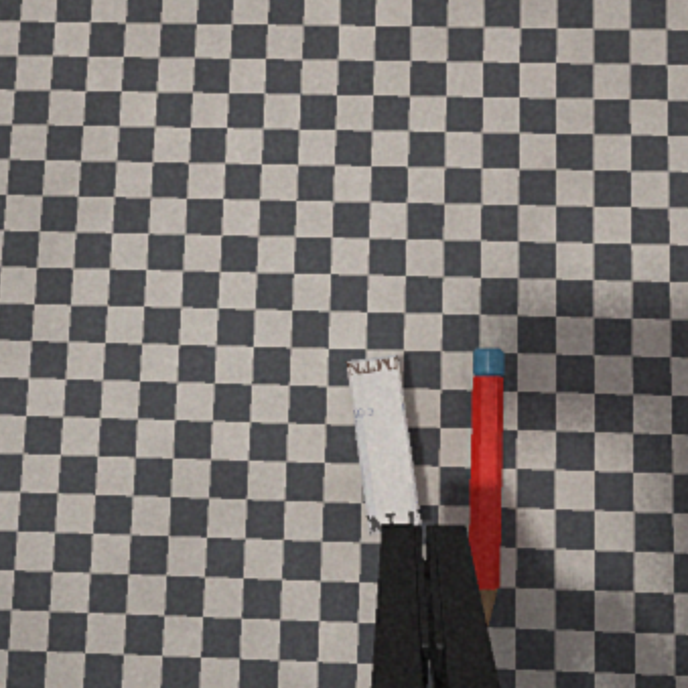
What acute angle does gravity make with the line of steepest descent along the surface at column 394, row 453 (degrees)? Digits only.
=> 90
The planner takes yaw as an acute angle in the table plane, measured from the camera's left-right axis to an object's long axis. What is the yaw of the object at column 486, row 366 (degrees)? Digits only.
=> 88
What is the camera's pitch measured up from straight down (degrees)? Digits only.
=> 6
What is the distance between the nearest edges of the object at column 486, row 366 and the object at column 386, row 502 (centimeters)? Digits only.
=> 1.5
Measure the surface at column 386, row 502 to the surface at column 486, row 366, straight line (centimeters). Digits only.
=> 5.0
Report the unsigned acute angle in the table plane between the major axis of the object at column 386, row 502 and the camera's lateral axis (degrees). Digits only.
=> 82
